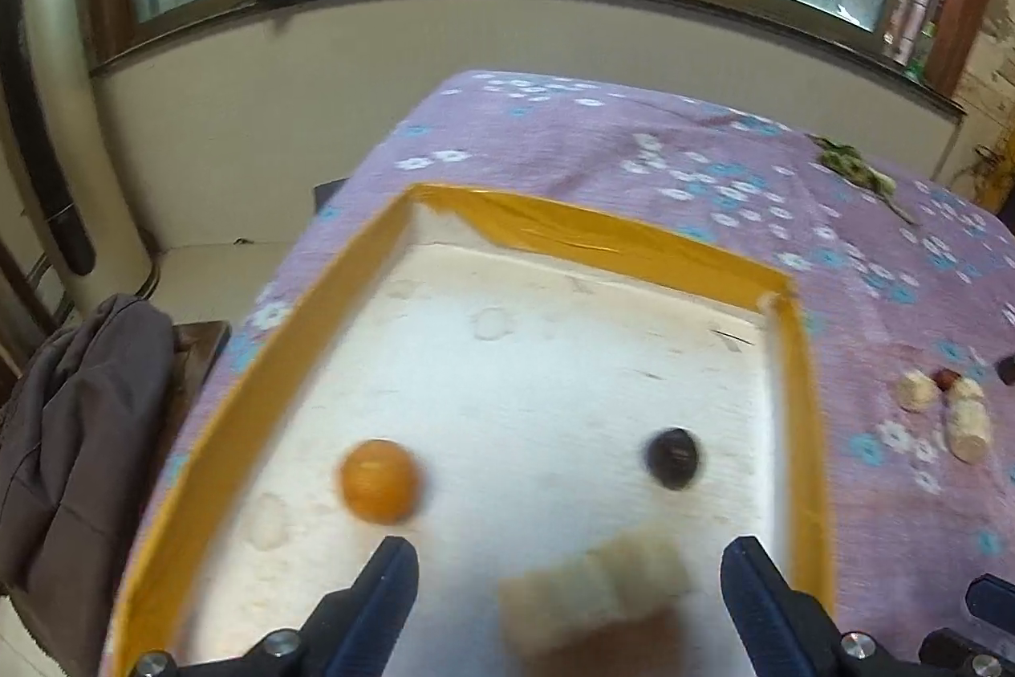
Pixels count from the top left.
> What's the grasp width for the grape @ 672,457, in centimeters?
2.5
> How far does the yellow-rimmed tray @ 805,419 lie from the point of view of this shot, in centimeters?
20.4
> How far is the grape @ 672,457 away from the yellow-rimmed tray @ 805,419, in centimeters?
6.5
